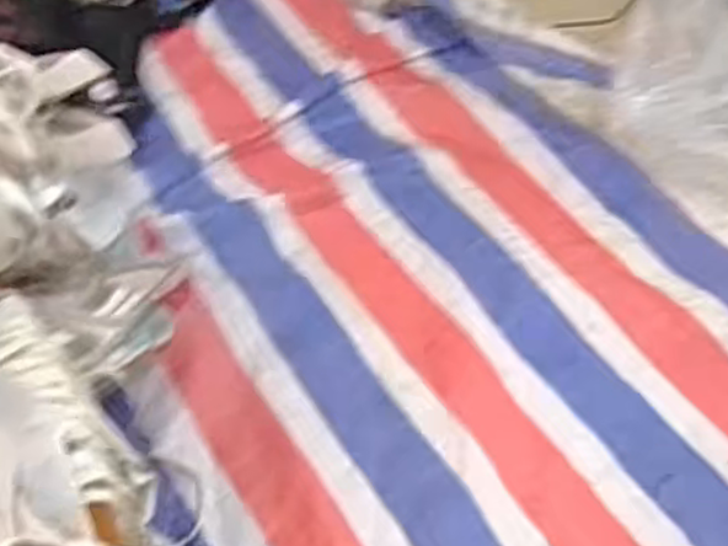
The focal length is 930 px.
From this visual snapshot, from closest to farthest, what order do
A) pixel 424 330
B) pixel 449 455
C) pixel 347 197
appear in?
pixel 449 455
pixel 424 330
pixel 347 197

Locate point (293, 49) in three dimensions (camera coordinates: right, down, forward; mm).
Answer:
(-101, -312, 1299)

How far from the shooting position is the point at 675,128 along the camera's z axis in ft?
3.715

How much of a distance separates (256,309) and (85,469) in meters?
0.480

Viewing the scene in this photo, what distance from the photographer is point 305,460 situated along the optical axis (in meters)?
0.914

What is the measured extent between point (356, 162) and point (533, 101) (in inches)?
10.18

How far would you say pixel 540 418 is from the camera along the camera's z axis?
97.5 cm

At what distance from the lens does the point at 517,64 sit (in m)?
1.293

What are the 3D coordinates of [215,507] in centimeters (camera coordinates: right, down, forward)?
(-14.3, 22.5, 88.6)

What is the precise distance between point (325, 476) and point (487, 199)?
16.60 inches

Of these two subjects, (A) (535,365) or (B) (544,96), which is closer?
(A) (535,365)

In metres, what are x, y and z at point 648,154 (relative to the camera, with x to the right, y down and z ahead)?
(0.341, -0.144, 1.157)

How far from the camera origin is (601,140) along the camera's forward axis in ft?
3.942

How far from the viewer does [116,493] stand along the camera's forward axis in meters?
0.567

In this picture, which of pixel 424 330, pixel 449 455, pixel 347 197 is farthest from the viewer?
pixel 347 197

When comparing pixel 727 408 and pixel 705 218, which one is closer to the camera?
pixel 727 408

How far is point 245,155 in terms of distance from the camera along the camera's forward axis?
1.172m

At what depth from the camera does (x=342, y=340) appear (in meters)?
1.010

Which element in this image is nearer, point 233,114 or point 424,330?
point 424,330

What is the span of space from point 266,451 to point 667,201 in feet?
1.933

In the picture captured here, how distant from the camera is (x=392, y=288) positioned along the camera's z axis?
1.066m

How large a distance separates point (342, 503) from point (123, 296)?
285 millimetres

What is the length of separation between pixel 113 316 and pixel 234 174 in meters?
0.366
